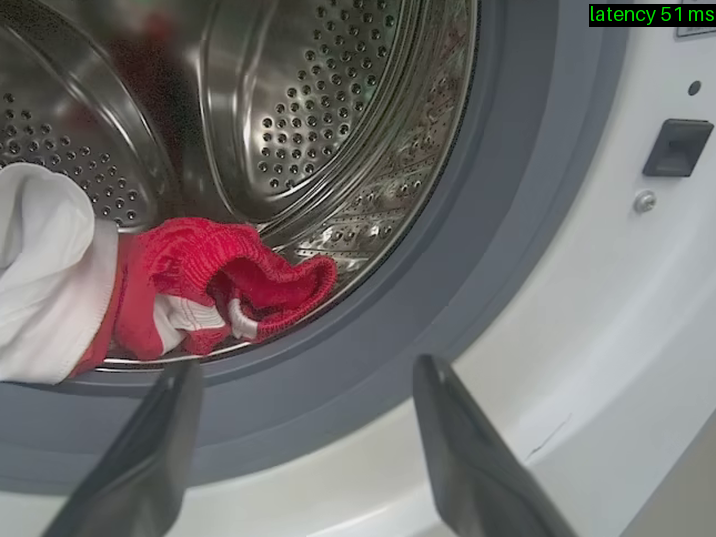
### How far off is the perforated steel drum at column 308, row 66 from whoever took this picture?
Approx. 47.2 cm.

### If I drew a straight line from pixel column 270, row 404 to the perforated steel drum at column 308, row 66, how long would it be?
Approx. 32.8 cm.

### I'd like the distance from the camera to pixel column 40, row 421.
Approx. 23.1 cm.

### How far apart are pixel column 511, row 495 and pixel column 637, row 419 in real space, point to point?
Approx. 24.5 cm.

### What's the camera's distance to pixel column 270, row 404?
Approx. 24.9 cm.

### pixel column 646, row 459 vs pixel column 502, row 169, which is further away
Pixel column 646, row 459.

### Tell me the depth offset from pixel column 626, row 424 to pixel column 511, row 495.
Approx. -20.7 cm.

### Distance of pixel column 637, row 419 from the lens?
Approx. 28.1 cm.

